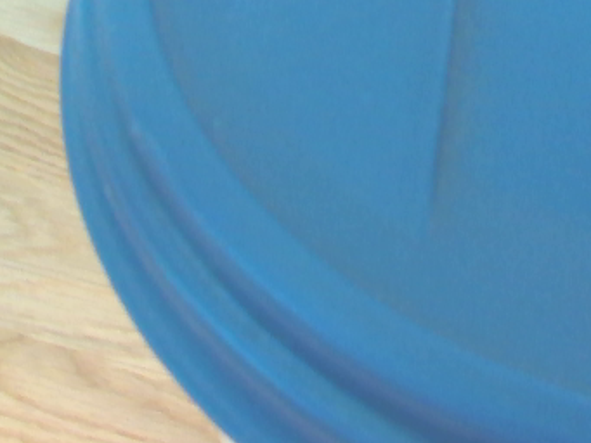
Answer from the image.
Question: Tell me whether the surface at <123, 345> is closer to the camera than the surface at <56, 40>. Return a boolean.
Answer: True

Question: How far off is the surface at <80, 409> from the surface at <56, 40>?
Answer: Roughly 13.3 cm.

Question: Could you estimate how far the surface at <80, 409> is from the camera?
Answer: Roughly 28.9 cm.

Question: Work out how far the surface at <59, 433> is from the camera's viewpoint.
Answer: Roughly 28.5 cm.

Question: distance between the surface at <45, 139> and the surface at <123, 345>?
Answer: Roughly 7.7 cm.

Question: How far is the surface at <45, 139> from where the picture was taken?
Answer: Roughly 33.5 cm.

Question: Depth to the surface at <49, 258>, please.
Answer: Roughly 31.3 cm.

